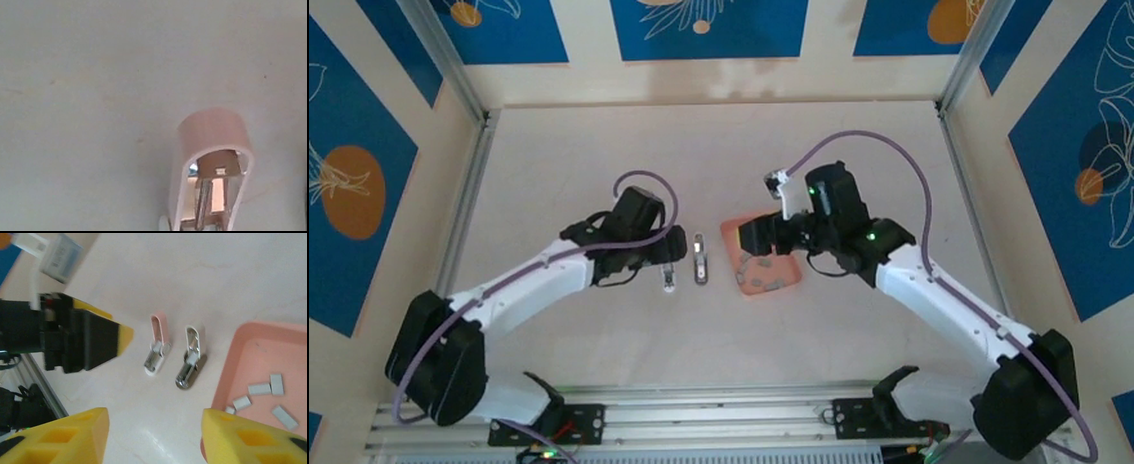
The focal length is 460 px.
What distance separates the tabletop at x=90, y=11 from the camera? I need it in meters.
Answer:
0.202 metres
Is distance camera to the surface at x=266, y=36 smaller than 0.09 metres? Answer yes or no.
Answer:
no
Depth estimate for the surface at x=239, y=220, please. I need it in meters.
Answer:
0.194 metres
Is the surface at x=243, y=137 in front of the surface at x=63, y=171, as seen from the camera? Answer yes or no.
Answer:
yes
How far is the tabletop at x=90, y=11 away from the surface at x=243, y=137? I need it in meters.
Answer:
0.100 metres
